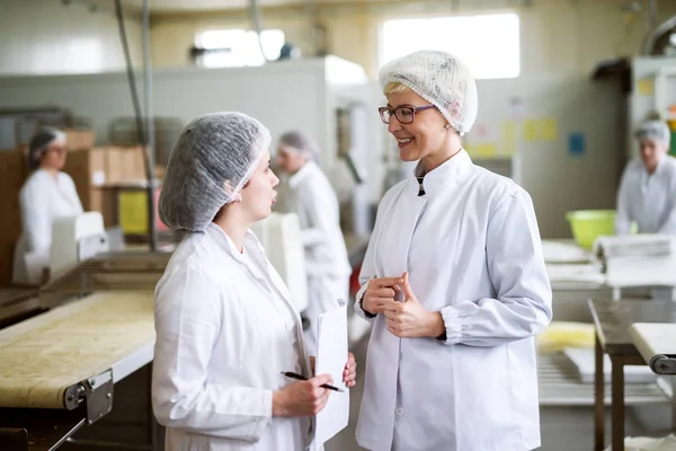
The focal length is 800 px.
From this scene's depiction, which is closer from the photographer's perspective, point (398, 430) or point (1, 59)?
point (398, 430)

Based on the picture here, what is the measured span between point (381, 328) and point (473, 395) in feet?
0.80

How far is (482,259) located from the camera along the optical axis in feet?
5.29

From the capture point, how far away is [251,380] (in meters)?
1.44

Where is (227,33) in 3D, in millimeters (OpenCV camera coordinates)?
(-1369, -2370, 9836)

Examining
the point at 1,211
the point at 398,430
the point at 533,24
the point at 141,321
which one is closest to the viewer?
the point at 398,430

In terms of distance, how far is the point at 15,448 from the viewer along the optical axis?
61.6 inches

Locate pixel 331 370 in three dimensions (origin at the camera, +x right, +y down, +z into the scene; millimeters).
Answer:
(-12, 277, 1525)

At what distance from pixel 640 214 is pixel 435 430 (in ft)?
11.4

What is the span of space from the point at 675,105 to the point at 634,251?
275cm

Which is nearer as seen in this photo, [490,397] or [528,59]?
[490,397]

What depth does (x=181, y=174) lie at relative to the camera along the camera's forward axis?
1.46 meters

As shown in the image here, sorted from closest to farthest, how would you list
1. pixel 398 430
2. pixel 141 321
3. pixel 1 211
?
pixel 398 430, pixel 141 321, pixel 1 211

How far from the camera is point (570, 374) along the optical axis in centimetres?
343

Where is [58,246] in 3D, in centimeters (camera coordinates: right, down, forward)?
(-100, 7, 284)

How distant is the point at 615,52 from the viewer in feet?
28.7

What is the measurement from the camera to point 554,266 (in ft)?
12.4

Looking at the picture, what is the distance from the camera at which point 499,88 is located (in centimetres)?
695

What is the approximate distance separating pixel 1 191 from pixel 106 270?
2.45 metres

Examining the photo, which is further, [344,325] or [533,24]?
[533,24]

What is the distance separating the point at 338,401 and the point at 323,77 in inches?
138

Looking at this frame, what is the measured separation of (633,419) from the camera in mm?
3607

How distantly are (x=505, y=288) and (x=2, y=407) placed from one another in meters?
1.10
